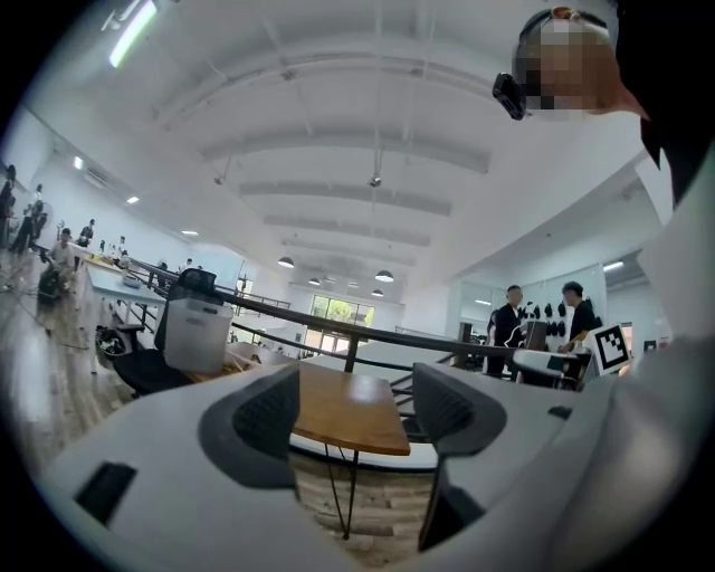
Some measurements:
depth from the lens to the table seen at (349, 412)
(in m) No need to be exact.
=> 0.51 m.
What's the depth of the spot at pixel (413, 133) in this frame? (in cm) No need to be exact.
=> 187 cm.
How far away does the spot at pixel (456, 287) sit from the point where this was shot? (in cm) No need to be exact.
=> 353 cm.
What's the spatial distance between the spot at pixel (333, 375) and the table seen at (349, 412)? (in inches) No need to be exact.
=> 14 in.
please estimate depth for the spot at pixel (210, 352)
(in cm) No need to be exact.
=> 47 cm.
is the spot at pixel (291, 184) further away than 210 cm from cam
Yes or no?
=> Yes.
